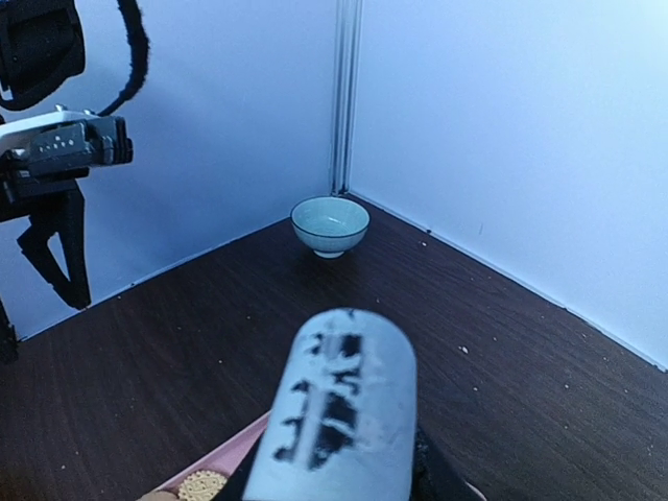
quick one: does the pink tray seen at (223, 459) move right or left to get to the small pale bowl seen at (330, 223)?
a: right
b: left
a
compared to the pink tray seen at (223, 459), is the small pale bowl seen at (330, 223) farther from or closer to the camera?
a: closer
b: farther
b
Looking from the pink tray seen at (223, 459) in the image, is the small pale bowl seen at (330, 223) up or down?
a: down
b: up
b
